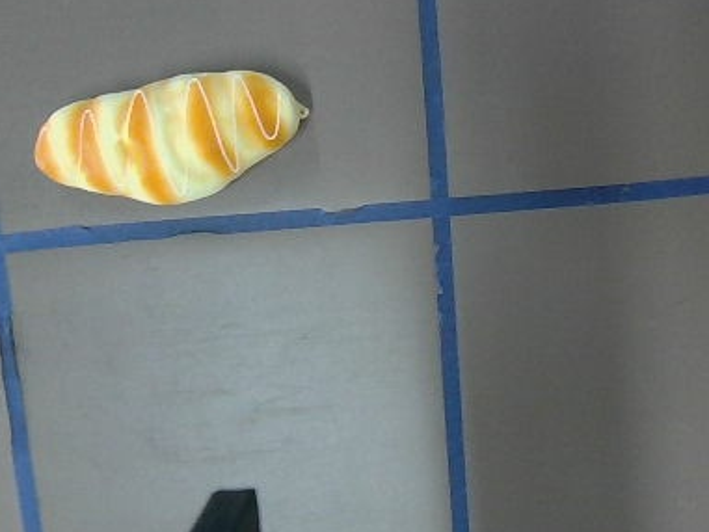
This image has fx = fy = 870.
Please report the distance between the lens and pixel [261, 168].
Depth: 47.2 cm.
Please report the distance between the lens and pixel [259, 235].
Depth: 47.8 cm.
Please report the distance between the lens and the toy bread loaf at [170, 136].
Depth: 43.7 cm.
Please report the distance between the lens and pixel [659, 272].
Depth: 46.0 cm.
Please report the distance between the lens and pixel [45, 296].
Depth: 49.2 cm.
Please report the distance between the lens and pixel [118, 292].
Depth: 48.8 cm.
